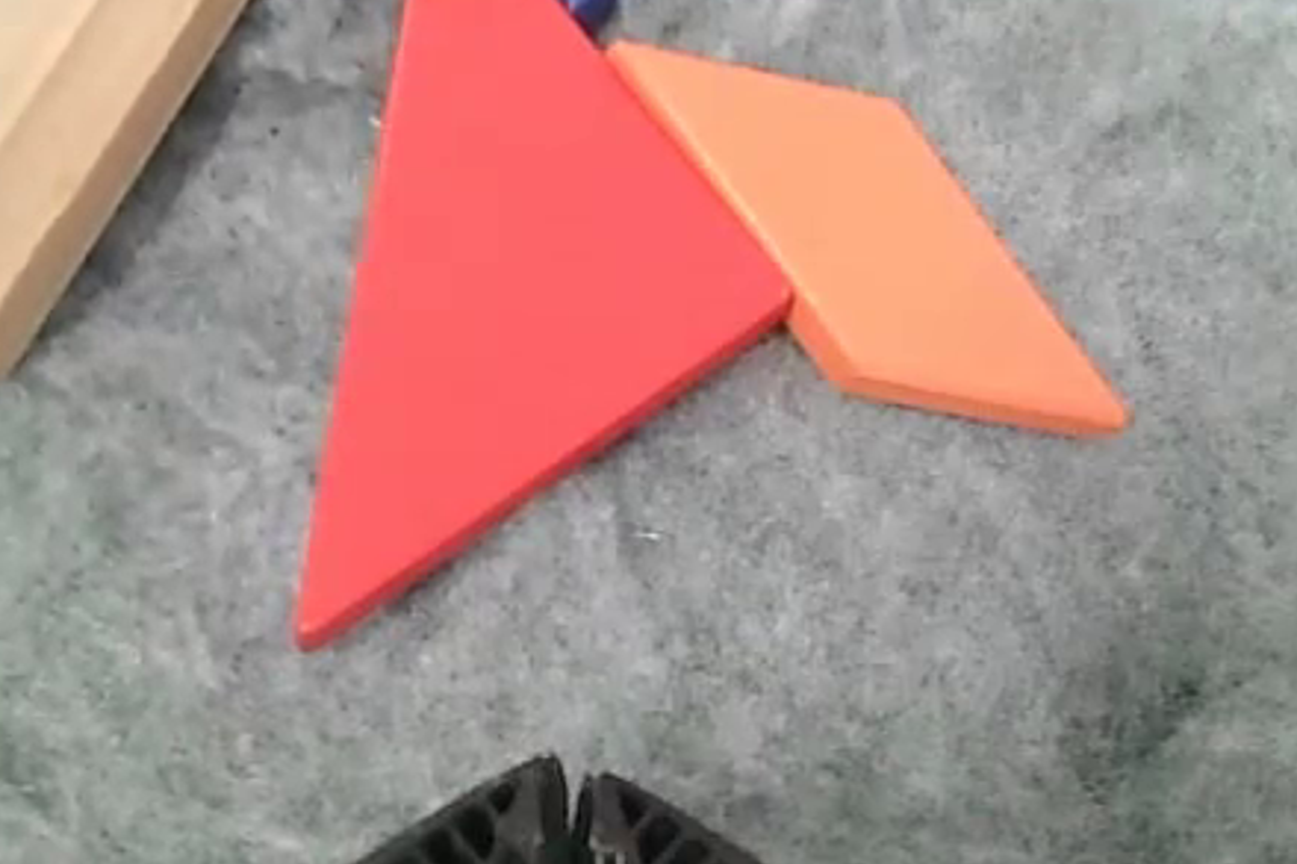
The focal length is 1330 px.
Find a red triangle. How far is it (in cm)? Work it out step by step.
Location: (558, 275)
Edge pixels: (361, 262), (758, 334)
Apparent size = √((758 - 361)² + (334 - 262)²) = 403 px
Physical size ≈ 4.5 cm
Distance = focal length · physical size / apparent size = 1330 · 4.5 / 403 = 14.9 cm
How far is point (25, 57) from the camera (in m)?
0.151
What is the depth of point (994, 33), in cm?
17.4
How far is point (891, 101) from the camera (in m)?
0.169
